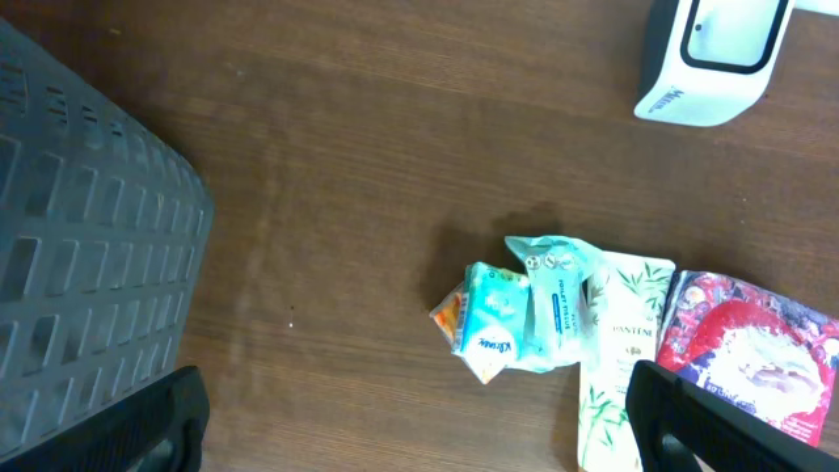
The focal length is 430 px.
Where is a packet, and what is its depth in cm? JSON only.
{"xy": [560, 257], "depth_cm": 35.5}
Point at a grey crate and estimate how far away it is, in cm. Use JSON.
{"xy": [106, 202], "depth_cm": 22.7}
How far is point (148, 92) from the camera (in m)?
0.402
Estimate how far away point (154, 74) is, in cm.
40.3
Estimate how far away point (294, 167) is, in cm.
39.9
